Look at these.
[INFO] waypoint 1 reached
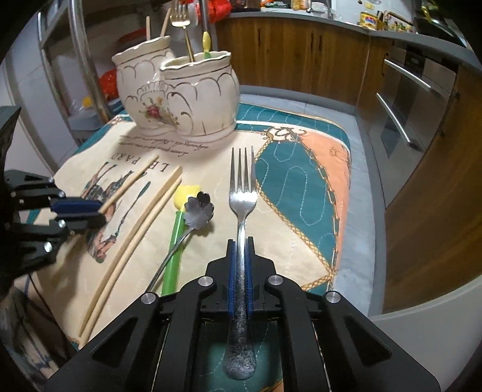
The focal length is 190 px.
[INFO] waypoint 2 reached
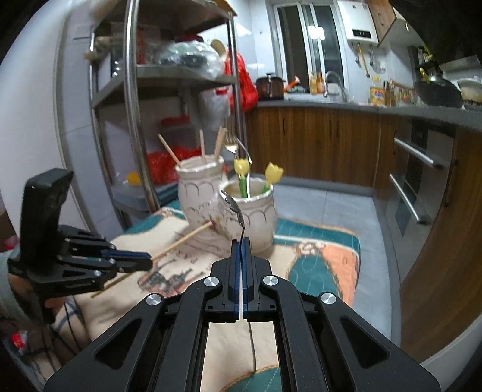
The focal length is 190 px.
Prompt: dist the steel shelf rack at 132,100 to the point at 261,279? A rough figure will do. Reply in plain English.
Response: About 19 in.

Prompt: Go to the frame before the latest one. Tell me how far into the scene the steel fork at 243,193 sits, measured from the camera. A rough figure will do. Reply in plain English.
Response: Looks like 6 in.

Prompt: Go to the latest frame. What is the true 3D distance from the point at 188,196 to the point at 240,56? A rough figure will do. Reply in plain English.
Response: It comes to 57 in.

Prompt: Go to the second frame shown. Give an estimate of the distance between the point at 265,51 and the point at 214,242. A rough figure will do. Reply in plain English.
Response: Just about 83 in.

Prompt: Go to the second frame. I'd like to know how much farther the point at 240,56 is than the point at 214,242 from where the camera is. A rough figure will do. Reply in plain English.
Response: 34 in farther.

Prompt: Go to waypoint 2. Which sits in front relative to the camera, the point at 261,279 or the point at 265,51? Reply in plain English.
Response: The point at 261,279 is nearer the lens.

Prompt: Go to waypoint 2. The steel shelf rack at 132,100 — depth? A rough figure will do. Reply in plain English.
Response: I'd say 14 in.

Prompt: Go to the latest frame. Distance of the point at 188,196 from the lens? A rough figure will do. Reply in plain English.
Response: I'd estimate 11 in.

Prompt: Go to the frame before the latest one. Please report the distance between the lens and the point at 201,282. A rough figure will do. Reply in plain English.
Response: The point at 201,282 sits about 3 in away.

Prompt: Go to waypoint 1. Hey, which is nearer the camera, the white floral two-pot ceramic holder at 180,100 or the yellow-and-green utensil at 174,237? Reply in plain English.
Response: The yellow-and-green utensil, it seems.

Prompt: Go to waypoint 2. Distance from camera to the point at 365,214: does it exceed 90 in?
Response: no

